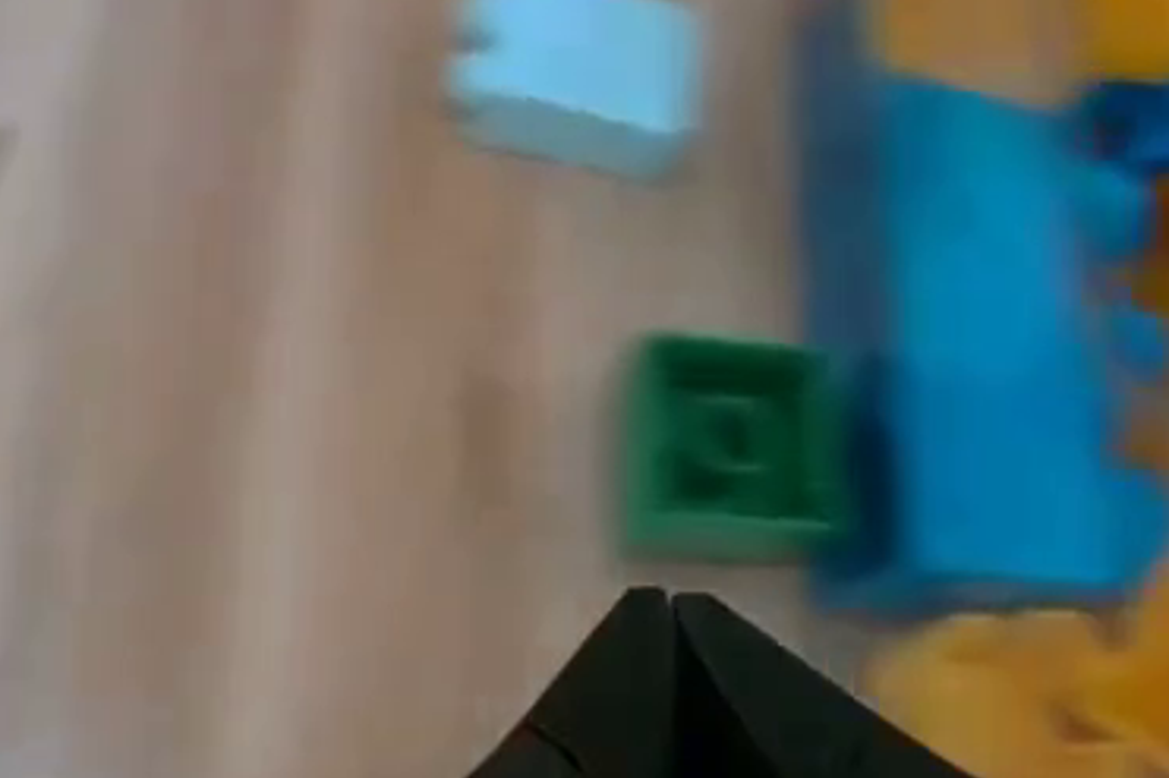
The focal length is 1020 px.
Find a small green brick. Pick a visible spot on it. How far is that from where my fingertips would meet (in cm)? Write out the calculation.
Where the fingertips would meet: pixel (677, 645), depth ≈ 11.0 cm
Small green brick: pixel (735, 439), depth ≈ 16.7 cm
Forward = object depth - fingertip depth = 16.7 - 11.0 = 5.7 cm
Right of the fingertips ≈ 1.5 cm
Down from the fingertips ≈ -2.4 cm
Distance = √(forward² + right² + down²) = √(5.7² + 1.5² + (-2.4)²) = 6.4 cm
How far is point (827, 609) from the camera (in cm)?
17.8
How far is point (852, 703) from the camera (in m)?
0.08
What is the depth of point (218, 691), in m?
0.15
